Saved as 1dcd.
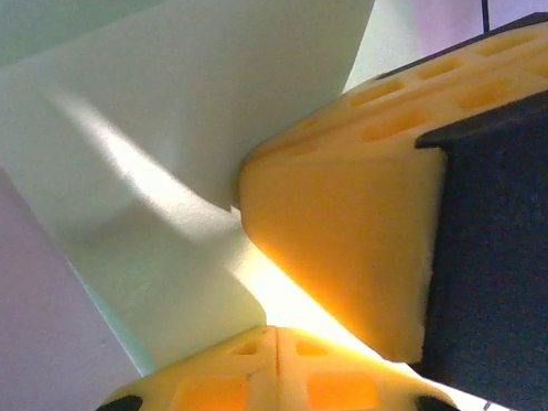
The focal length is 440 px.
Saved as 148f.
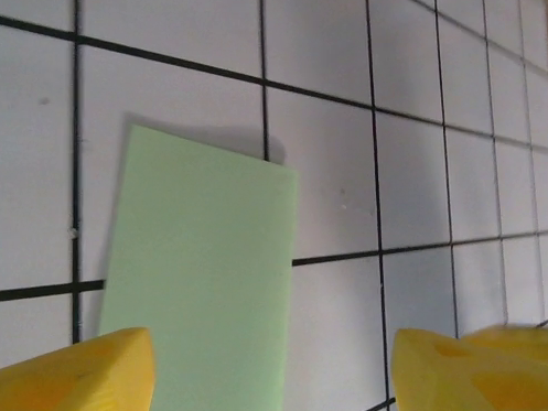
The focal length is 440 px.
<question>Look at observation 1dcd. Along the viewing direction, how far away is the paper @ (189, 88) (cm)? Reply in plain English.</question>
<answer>Roughly 7 centimeters.</answer>
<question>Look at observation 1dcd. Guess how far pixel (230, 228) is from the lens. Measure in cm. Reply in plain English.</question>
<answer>8 centimeters or so.</answer>
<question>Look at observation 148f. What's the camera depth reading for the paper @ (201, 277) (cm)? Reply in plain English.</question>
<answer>Approximately 21 centimeters.</answer>
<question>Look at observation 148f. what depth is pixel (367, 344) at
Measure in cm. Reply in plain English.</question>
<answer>Maybe 29 centimeters.</answer>
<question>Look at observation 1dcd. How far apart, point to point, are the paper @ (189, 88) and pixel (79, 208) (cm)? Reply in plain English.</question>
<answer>Looks like 3 centimeters.</answer>
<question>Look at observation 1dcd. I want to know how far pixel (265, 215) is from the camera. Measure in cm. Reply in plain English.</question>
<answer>Roughly 8 centimeters.</answer>
